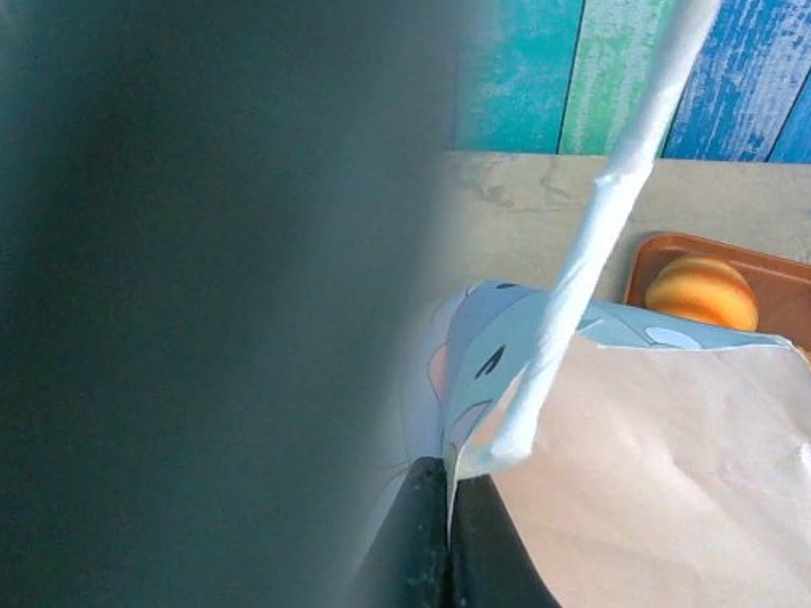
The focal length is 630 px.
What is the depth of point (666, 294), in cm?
39.9
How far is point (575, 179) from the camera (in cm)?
52.3
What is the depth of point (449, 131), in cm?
53.3
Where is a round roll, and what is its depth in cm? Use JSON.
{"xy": [698, 288], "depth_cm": 39.0}
